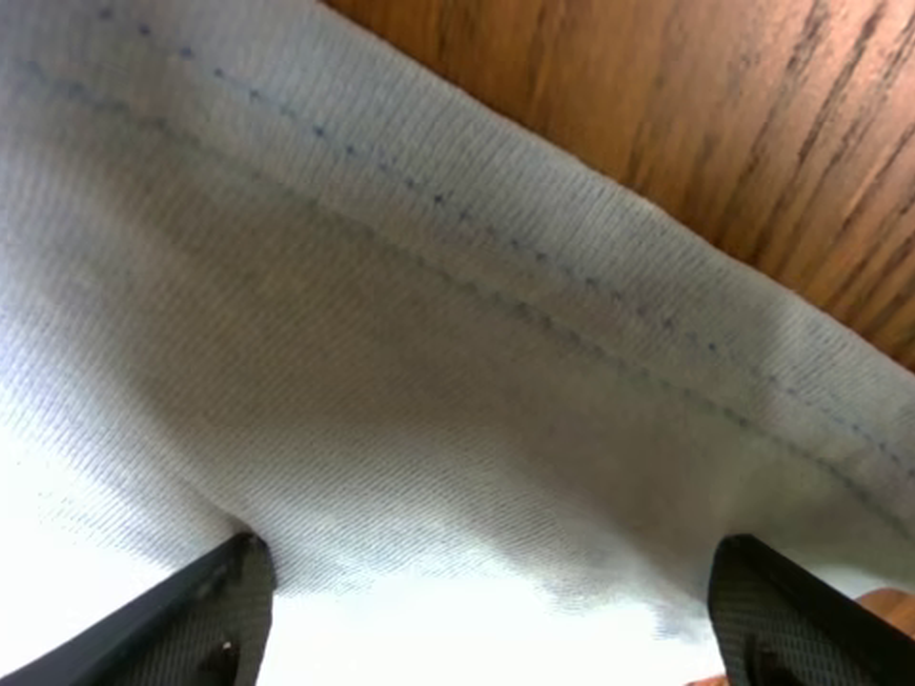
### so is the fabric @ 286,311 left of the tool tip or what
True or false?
true

